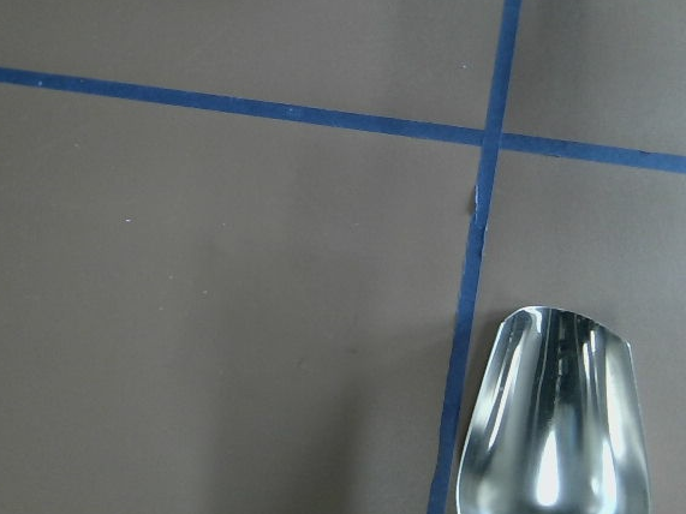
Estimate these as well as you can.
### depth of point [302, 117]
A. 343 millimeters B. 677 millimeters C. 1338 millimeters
A

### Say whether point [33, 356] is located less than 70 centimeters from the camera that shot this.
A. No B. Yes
B

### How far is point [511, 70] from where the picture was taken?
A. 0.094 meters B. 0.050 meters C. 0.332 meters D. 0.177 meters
C

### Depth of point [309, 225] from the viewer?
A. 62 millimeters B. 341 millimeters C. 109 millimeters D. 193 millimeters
B

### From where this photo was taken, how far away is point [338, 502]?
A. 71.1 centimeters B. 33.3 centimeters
B

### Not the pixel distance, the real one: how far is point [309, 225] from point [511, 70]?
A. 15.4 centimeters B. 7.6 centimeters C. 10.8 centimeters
A

